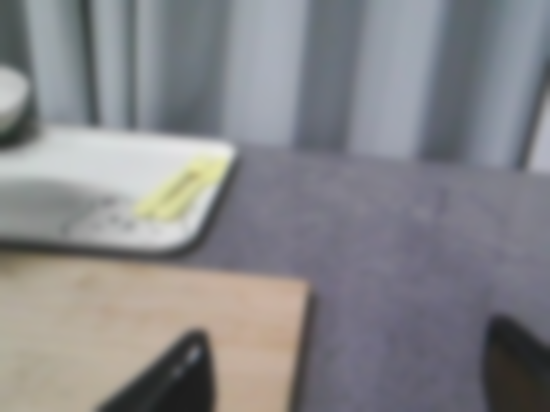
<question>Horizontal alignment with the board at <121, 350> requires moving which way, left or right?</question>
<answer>left</answer>
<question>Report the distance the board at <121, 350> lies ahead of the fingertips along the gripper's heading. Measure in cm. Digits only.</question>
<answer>21.9</answer>
